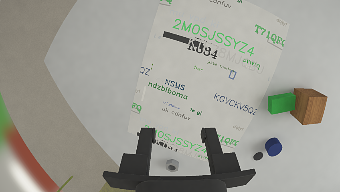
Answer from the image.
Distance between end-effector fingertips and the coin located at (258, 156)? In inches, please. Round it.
8 inches
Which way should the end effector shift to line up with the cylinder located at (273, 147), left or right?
right
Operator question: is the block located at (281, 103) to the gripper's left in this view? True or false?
false
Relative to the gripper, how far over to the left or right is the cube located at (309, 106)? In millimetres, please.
right: 200 millimetres
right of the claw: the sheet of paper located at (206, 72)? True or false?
true
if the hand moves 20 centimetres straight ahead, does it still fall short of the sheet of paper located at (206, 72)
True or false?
false
